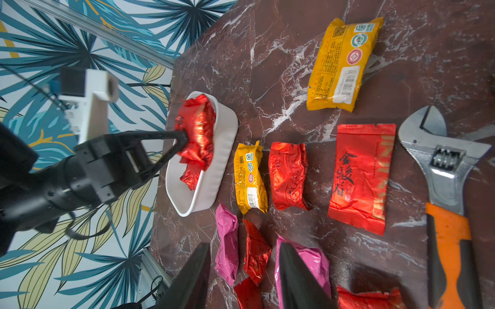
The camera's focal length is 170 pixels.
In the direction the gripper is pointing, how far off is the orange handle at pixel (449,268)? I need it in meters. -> 0.025 m.
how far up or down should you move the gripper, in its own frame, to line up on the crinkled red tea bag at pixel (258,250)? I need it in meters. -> 0.143 m down.
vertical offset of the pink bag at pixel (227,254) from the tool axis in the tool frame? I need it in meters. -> 0.188 m down.
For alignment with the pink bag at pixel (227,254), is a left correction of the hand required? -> Yes.
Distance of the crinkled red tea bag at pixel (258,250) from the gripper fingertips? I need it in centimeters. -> 17.8 cm.
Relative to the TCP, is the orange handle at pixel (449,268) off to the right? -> Yes.
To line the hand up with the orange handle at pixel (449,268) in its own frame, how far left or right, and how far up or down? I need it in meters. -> 0.165 m right, then 0.053 m down.
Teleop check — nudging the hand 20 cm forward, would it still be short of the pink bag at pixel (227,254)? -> No.
